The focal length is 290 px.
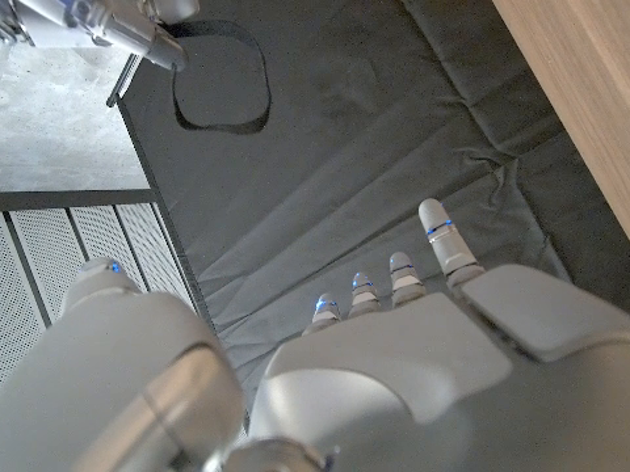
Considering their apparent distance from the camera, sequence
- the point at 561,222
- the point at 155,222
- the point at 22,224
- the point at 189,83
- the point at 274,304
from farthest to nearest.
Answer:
the point at 155,222, the point at 22,224, the point at 189,83, the point at 274,304, the point at 561,222

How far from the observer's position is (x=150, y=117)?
0.844 m

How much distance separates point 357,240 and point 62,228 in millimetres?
1349

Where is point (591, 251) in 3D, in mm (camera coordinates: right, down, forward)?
(395, 20, 419)

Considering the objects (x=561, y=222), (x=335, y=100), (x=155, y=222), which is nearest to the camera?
(x=561, y=222)

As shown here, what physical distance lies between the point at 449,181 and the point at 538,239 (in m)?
0.153

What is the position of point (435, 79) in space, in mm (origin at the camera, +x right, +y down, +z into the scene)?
(201, -241, 496)

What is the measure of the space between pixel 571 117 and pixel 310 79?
16.94 inches

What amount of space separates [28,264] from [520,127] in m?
1.590

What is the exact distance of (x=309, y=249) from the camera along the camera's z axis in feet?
2.073

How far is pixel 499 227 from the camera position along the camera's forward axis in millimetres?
469

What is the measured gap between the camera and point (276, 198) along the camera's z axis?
66.1 centimetres

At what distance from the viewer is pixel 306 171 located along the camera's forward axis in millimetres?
621

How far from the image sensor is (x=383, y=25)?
1.723ft

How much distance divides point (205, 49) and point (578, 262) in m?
0.846

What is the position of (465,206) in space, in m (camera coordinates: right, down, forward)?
(0.250, -0.045, 0.490)

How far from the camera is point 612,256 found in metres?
0.410

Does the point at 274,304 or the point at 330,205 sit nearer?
the point at 330,205

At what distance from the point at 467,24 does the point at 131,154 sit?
134.6 centimetres

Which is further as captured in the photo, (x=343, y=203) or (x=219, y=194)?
(x=219, y=194)

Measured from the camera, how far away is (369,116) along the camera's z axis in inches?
21.68

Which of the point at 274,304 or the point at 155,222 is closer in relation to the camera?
the point at 274,304

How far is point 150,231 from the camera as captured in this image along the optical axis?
5.051ft
